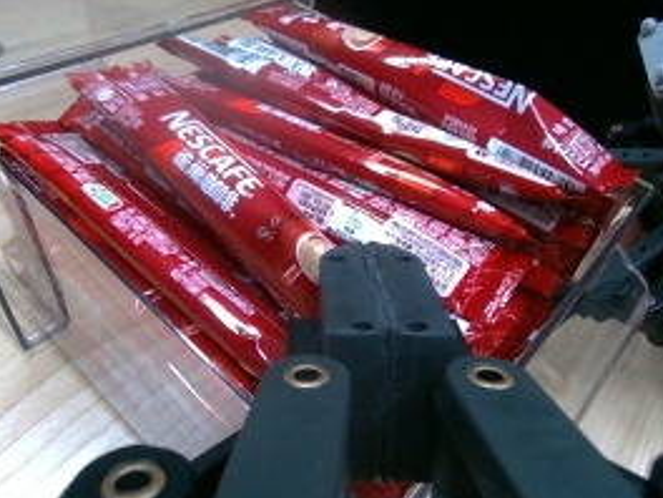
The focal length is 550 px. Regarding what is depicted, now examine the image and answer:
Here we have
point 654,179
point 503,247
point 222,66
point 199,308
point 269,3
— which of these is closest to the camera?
point 199,308

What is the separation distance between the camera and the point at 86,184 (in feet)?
0.472

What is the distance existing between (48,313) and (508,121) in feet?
0.558

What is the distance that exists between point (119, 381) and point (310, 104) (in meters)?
0.107

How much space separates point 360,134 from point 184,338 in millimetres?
81

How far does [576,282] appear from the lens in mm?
153

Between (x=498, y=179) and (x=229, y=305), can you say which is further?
(x=498, y=179)

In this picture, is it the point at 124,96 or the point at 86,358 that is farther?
the point at 86,358

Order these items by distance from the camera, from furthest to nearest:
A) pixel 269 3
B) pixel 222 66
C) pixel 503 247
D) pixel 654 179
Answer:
1. pixel 654 179
2. pixel 269 3
3. pixel 222 66
4. pixel 503 247

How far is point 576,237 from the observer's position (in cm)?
15.4

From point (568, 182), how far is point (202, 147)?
10.3cm

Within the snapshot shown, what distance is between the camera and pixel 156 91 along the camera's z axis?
163 mm

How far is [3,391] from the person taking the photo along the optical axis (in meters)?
0.197

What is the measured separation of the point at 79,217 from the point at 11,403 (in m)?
0.096

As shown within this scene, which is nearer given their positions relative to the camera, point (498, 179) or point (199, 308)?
point (199, 308)

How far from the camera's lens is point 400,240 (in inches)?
5.62

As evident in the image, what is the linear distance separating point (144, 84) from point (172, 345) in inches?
3.34

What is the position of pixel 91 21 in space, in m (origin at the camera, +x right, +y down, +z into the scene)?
(-0.149, -0.141, 0.335)

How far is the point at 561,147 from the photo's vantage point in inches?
6.35

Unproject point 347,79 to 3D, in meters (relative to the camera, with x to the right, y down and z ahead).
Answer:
(0.006, -0.060, 0.194)

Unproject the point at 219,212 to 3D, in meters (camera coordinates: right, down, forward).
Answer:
(-0.028, -0.009, 0.135)

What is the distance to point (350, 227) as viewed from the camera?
0.146 m

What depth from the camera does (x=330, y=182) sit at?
0.524 feet
